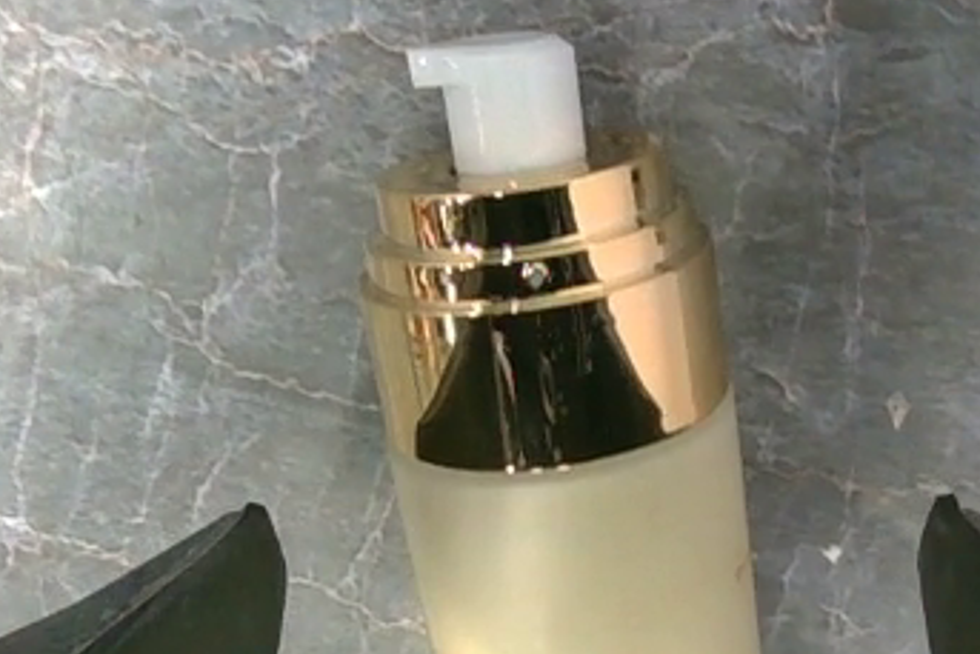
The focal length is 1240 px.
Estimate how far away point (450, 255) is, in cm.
13.7
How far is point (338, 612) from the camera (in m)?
0.18
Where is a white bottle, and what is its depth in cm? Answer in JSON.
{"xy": [541, 292], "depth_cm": 13.6}
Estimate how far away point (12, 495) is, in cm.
17.3
